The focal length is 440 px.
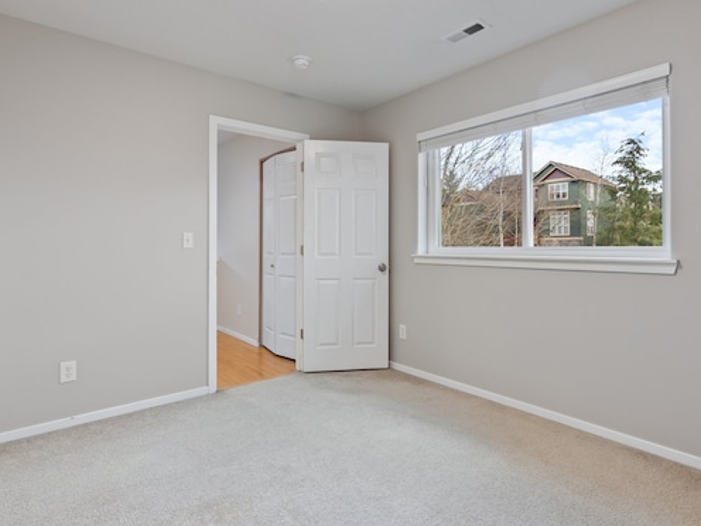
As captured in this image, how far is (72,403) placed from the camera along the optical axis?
2.68 meters

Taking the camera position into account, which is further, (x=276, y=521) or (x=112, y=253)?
(x=112, y=253)

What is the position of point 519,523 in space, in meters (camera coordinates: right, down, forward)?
(0.66, 1.01, 1.69)

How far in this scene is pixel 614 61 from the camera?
7.71 feet

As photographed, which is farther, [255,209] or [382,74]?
[255,209]

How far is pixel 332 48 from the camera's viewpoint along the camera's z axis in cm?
282

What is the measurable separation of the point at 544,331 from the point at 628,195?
933mm

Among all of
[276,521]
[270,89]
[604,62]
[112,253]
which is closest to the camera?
[276,521]

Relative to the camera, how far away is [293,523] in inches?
67.3

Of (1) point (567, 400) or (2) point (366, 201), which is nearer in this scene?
(1) point (567, 400)

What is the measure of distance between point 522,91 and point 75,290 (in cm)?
307

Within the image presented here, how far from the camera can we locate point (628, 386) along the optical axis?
2.35 meters

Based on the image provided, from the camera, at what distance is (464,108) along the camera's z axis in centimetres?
318

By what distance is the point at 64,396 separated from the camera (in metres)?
2.65

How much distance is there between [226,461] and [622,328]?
7.25ft

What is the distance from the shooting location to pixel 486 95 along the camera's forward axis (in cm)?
302

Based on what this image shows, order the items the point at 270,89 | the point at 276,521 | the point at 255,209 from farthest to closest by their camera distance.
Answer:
the point at 255,209
the point at 270,89
the point at 276,521

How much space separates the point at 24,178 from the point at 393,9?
227cm

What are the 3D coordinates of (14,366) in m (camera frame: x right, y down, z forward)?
(-1.87, 0.58, 2.49)

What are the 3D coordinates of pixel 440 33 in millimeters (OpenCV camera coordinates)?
(545, -1392, 2602)

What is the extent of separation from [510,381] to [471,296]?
638 millimetres

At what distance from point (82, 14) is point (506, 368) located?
132 inches

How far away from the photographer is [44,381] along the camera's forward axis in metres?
2.59
